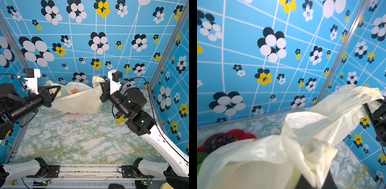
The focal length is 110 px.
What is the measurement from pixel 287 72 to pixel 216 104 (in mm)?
419

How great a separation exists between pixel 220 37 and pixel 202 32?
0.051 m

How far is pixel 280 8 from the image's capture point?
1.642 ft

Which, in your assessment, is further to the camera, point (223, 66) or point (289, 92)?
point (289, 92)

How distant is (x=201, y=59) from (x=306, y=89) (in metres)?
0.642

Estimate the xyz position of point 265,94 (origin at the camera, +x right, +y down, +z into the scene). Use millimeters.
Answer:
(-163, -3, 777)

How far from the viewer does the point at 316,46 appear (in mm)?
701

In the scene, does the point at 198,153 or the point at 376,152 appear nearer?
the point at 198,153

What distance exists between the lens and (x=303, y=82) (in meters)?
0.865

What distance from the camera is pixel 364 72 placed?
0.674m

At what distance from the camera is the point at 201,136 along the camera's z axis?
64.8 centimetres

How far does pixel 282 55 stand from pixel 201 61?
1.136ft

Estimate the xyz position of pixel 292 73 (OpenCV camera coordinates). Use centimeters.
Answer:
(1.4, -14.2, 76.3)

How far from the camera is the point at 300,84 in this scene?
0.860 metres

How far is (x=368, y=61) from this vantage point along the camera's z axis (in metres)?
0.640

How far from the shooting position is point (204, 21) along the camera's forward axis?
17.90 inches

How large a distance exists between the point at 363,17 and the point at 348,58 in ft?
0.937

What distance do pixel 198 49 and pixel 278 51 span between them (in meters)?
0.320

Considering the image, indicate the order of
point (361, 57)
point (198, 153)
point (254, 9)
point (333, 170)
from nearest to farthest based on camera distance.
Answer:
1. point (254, 9)
2. point (198, 153)
3. point (333, 170)
4. point (361, 57)

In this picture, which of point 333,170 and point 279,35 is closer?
point 279,35

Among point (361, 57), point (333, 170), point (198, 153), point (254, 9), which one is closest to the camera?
point (254, 9)

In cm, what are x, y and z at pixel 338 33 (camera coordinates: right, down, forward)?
(34.7, -42.4, 70.3)

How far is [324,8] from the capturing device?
56.9cm
